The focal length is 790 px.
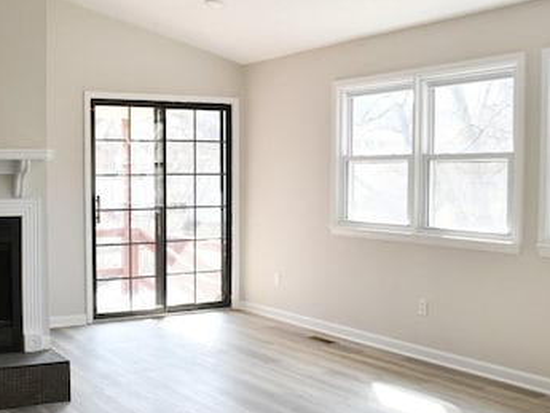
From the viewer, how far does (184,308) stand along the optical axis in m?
7.36

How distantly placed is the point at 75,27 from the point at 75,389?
10.7 feet

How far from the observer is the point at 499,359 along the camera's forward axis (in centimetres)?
525

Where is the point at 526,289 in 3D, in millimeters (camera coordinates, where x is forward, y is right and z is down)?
(5075, 1562, 519)

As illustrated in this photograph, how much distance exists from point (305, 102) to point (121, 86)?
1.62m

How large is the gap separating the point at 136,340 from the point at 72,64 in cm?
241

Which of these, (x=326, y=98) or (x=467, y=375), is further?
(x=326, y=98)

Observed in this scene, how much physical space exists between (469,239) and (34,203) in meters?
2.88

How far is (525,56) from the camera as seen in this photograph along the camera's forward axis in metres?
5.06

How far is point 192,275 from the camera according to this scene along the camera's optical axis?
24.4 feet

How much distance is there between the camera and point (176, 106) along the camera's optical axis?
7188mm

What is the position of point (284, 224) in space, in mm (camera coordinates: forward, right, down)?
(7139, 82, 159)

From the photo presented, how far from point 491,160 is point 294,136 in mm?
2096

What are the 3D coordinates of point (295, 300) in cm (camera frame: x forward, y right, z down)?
(701, 18, 83)

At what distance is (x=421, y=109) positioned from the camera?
5.83 metres

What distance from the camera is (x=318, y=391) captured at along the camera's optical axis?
490 centimetres

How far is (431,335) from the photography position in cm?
574

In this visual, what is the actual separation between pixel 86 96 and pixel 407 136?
107 inches

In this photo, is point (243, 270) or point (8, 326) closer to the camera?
point (8, 326)

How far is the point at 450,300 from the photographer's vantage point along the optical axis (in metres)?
5.59

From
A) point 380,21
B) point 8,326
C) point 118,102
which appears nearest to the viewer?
point 8,326

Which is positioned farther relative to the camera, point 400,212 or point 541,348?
point 400,212

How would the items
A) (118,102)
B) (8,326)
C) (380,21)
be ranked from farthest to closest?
(118,102), (380,21), (8,326)
